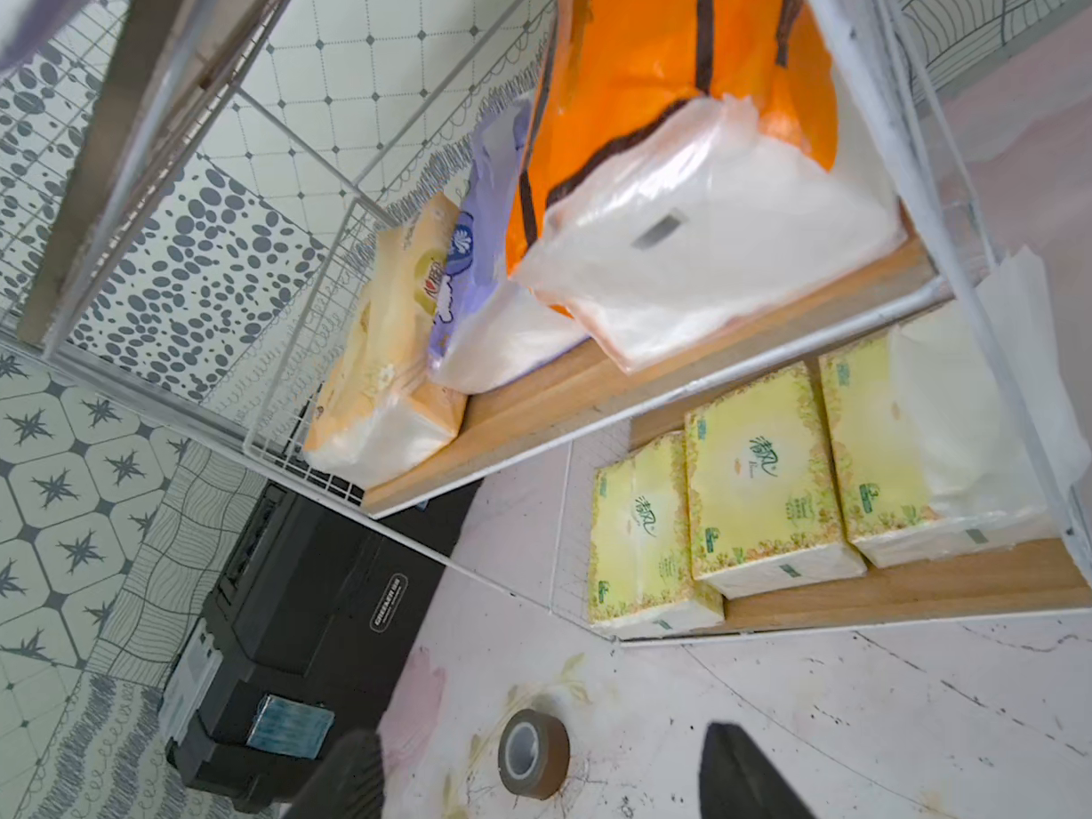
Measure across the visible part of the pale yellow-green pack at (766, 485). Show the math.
Actual size ≈ 9.2 cm
Edges: (689, 507), (831, 468)
Size in pixels = sqrt((831 - 689)^2 + (507 - 468)^2) = 147 px
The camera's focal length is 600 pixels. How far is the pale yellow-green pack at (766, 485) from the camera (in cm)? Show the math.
Distance = focal length * actual size / size in pixels = 600 * 9.2 / 147 = 37.6 cm
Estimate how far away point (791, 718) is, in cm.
36.5
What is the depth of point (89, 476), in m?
0.775
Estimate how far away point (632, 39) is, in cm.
15.3
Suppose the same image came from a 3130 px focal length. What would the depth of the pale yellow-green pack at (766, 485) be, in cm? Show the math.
Distance = focal length * actual size / size in pixels = 3130 * 9.2 / 147 = 195.9 cm
